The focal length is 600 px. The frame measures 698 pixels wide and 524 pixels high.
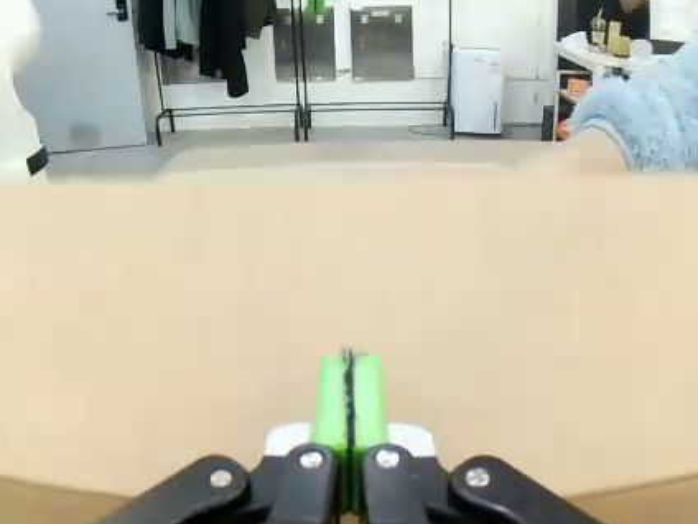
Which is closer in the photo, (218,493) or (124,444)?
(218,493)

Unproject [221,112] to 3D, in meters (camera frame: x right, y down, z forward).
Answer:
(-0.755, -0.886, 3.441)

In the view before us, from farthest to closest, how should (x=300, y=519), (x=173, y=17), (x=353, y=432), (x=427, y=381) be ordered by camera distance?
(x=173, y=17)
(x=427, y=381)
(x=353, y=432)
(x=300, y=519)

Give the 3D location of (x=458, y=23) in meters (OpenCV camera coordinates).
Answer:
(0.693, -1.451, 3.458)

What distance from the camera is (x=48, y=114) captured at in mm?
3105

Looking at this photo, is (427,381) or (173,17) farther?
(173,17)

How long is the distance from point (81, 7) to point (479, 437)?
11.198 ft

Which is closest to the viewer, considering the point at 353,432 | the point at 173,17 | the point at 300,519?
the point at 300,519

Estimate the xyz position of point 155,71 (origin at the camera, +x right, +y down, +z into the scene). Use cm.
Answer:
(-110.1, -108.7, 319.5)

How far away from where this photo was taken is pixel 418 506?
3.51 inches

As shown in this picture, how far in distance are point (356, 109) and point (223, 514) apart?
11.777ft

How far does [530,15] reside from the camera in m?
3.43

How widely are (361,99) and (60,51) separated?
1.81 metres

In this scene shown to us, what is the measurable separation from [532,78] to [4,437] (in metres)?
3.88

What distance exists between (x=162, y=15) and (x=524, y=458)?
10.341 ft

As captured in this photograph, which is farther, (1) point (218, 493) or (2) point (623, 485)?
(2) point (623, 485)

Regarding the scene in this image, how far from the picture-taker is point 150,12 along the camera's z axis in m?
2.81

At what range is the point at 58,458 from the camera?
138mm

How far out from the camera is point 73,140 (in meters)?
3.18

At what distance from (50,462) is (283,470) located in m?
0.08

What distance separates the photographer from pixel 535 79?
360.9 centimetres

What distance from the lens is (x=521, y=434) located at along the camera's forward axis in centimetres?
14.2

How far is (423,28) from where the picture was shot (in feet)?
11.29
